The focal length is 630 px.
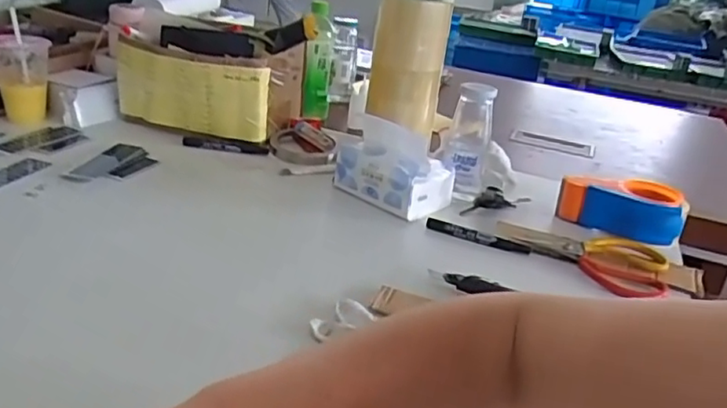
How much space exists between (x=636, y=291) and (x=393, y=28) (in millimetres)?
511

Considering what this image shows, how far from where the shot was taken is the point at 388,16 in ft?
3.079

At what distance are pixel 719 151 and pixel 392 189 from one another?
2.825 feet

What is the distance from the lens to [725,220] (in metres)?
0.950

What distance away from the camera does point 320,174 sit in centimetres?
90.9

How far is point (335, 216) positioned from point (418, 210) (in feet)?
0.354

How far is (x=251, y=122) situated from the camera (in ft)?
3.125

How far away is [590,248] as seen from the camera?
2.495ft

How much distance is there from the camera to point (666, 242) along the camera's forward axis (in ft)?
2.683

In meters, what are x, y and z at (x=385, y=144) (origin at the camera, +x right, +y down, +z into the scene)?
(0.029, -0.079, 0.832)

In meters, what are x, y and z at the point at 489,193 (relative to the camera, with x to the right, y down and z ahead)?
(0.177, -0.015, 0.881)

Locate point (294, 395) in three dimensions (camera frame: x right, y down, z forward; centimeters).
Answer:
(-3.7, 10.1, 33.1)

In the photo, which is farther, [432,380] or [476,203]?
[476,203]

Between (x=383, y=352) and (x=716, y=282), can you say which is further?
(x=716, y=282)

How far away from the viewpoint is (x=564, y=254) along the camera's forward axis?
0.753m

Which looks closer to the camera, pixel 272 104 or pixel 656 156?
pixel 272 104

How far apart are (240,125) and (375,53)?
0.246 metres

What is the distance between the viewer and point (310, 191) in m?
0.863

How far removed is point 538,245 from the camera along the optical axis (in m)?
0.762

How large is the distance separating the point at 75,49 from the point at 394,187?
0.645 meters

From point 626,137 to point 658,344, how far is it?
112.8cm

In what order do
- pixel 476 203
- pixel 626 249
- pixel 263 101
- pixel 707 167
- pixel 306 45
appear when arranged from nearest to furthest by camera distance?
pixel 626 249
pixel 476 203
pixel 263 101
pixel 306 45
pixel 707 167

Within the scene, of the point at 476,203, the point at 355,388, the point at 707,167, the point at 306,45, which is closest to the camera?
the point at 355,388
